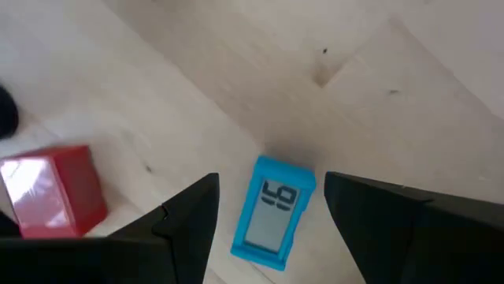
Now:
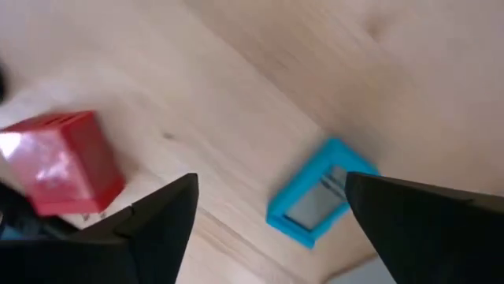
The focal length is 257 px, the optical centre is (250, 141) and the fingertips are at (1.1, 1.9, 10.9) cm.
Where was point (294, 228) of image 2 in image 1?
[260, 254]
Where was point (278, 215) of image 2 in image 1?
[239, 243]
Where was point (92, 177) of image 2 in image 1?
[75, 204]
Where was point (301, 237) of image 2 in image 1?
[269, 261]
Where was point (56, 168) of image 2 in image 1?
[44, 193]
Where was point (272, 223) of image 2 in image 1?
[236, 253]
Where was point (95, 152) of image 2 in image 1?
[82, 181]
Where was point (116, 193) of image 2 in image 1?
[97, 221]
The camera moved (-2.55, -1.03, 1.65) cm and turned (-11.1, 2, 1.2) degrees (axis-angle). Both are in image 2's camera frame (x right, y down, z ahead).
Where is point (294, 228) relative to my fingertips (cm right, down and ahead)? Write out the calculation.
In image 1: (260, 254)
Lens distortion: small
Corrected for the turn = (260, 254) rotated by (11.1, -2, -1.2) degrees = (252, 198)
Disparity in x = 252 − 294 = -42 px
Pixels from centre = 252 − 250 = 2 px
Depth = (focal length × move right − pixels from centre × move ahead) ÷ disparity = (257 × (-2.55) − 2 × 1.65) ÷ (-42) = (-655.35 − 3.3) ÷ (-42) = -658.65 ÷ (-42) = 15.7 cm
Right of the camera = (x − centre x) × depth ÷ focal length = (294 − 250) × 15.7 ÷ 257 = 2.7 cm
Down from the camera = (y − centre y) × depth ÷ focal length = (228 − 141) × 15.7 ÷ 257 = 5.3 cm
From the fingertips = (right, down, depth) − fingertips = (2.7, 5.3, 15.7) − (1.1, 1.9, 10.9) = (1.6, 3.4, 4.8) cm
Between the fingers? no
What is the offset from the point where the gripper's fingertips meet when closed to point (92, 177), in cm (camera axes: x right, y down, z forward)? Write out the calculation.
In image 1: (75, 204)
Lens distortion: small
Corrected for the turn = (75, 204) rotated by (11.1, -2, -1.2) degrees = (68, 158)
Disparity in x = 68 − 92 = -24 px
Pixels from centre = 68 − 250 = -182 px
Depth = (focal length × move right − pixels from centre × move ahead) ÷ disparity = (257 × (-2.55) − (-182) × 1.65) ÷ (-24) = (-655.35 − (-300.3)) ÷ (-24) = -355.05 ÷ (-24) = 14.8 cm
Right of the camera = (x − centre x) × depth ÷ focal length = (92 − 250) × 14.8 ÷ 257 = -9.1 cm
Down from the camera = (y − centre y) × depth ÷ focal length = (177 − 141) × 14.8 ÷ 257 = 2.1 cm
From the fingertips = (right, down, depth) − fingertips = (-9.1, 2.1, 14.8) − (1.1, 1.9, 10.9) = (-10.2, 0.2, 3.9) cm
Between the fingers? no
